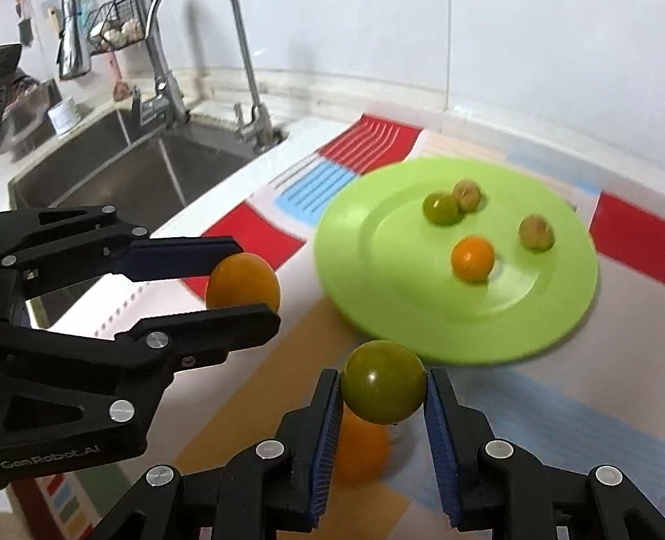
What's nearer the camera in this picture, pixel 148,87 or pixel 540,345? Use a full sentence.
In the depth comparison of pixel 148,87 and pixel 540,345, the closer one is pixel 540,345.
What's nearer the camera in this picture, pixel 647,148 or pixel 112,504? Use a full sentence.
In the depth comparison of pixel 647,148 and pixel 112,504, the closer one is pixel 112,504.
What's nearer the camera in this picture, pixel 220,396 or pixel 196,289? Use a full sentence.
In the depth comparison of pixel 220,396 and pixel 196,289, the closer one is pixel 220,396.
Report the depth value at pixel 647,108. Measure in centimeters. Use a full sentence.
Pixel 647,108 sits 21.6 cm from the camera.
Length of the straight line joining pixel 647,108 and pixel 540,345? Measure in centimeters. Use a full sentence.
The distance separating pixel 647,108 and pixel 540,345 is roughly 24.4 cm.
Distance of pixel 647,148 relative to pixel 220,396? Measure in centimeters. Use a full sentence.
The distance separating pixel 220,396 and pixel 647,148 is roughly 41.1 cm.
